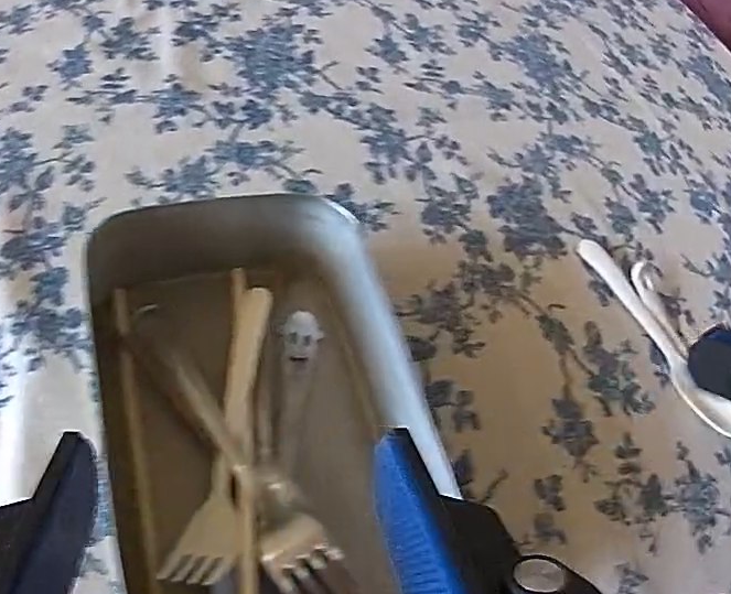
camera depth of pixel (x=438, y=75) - 489 millimeters
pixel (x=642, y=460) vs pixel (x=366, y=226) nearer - Pixel (x=642, y=460)
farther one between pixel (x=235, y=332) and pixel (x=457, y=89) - Pixel (x=457, y=89)
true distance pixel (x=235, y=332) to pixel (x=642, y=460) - 221 millimeters
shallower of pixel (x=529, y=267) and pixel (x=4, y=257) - Pixel (x=4, y=257)
